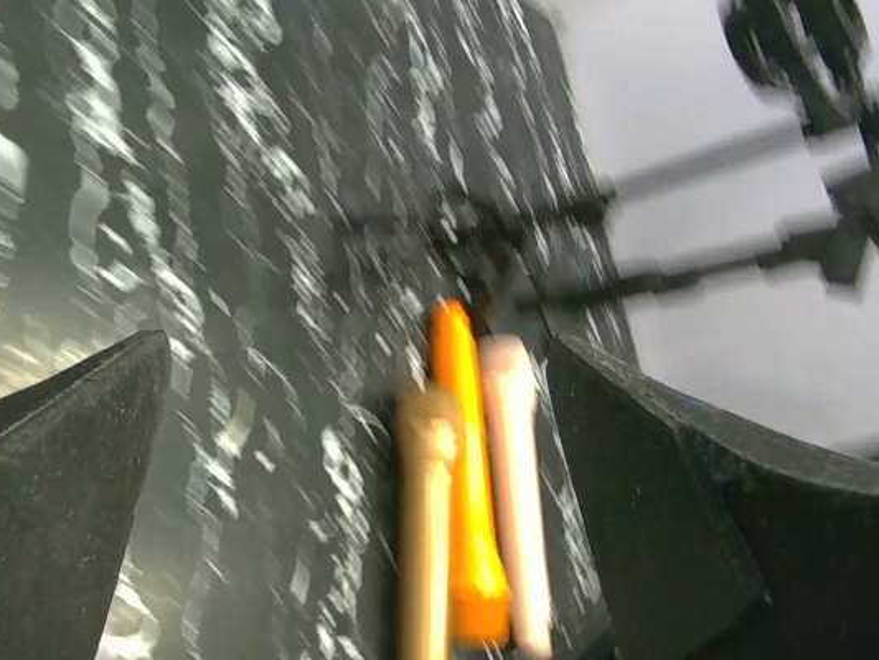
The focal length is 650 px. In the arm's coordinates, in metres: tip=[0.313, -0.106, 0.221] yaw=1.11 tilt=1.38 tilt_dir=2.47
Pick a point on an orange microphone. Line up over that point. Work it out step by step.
Orange microphone: at (479, 576)
Going straight down, the gripper lands at: (8, 439)
Gap right in the picture ≈ 0.293 m
Gap up in the picture ≈ -0.058 m
Picture right, in the arm's axes = (cos(yaw), sin(yaw)) = (cos(1.11), sin(1.11)) = (0.445, 0.896)
Picture up, in the arm's axes = (-sin(yaw), cos(yaw)) = (-0.896, 0.445)
Move = gap right * picture right + gap up * picture up = 0.293 * (0.445, 0.896) + (-0.058) * (-0.896, 0.445) = (0.182, 0.237) m
Target = tip + move = (0.313, -0.106) + (0.182, 0.237) = (0.495, 0.131) m
Length of the move = sqrt(0.182^2 + 0.237^2) = 0.299 m
Lined up before moving (within 0.02 m)? 0.299 >= 0.02, so no
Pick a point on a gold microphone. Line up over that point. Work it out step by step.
Gold microphone: at (427, 411)
Going straight down, the gripper lands at: (8, 439)
Gap right in the picture ≈ 0.247 m
Gap up in the picture ≈ 0.045 m
Picture right, in the arm's axes = (cos(yaw), sin(yaw)) = (cos(1.11), sin(1.11)) = (0.445, 0.896)
Picture up, in the arm's axes = (-sin(yaw), cos(yaw)) = (-0.896, 0.445)
Move = gap right * picture right + gap up * picture up = 0.247 * (0.445, 0.896) + 0.045 * (-0.896, 0.445) = (0.070, 0.241) m
Target = tip + move = (0.313, -0.106) + (0.070, 0.241) = (0.383, 0.135) m
Length of the move = sqrt(0.070^2 + 0.241^2) = 0.251 m
Lined up before moving (within 0.02 m)? 0.251 >= 0.02, so no
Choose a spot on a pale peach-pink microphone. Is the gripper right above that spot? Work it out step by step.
Pale peach-pink microphone: at (512, 395)
Going straight down, the gripper lands at: (8, 439)
Gap right in the picture ≈ 0.355 m
Gap up in the picture ≈ 0.075 m
Picture right, in the arm's axes = (cos(yaw), sin(yaw)) = (cos(1.11), sin(1.11)) = (0.445, 0.896)
Picture up, in the arm's axes = (-sin(yaw), cos(yaw)) = (-0.896, 0.445)
Move = gap right * picture right + gap up * picture up = 0.355 * (0.445, 0.896) + 0.075 * (-0.896, 0.445) = (0.091, 0.351) m
Target = tip + move = (0.313, -0.106) + (0.091, 0.351) = (0.404, 0.245) m
Length of the move = sqrt(0.091^2 + 0.351^2) = 0.363 m
Lined up (within 0.02 m)? 0.363 >= 0.02, so no
